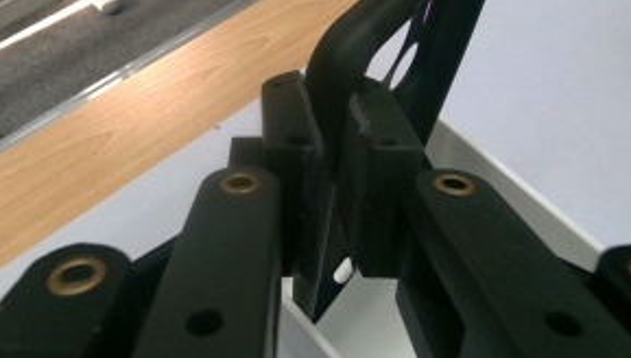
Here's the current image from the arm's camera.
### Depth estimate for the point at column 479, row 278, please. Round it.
~6 cm

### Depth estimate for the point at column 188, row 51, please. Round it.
~37 cm

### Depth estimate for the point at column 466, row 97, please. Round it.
~32 cm

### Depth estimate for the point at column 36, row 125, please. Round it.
~115 cm

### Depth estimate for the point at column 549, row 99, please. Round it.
~32 cm

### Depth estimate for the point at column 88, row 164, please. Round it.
~32 cm

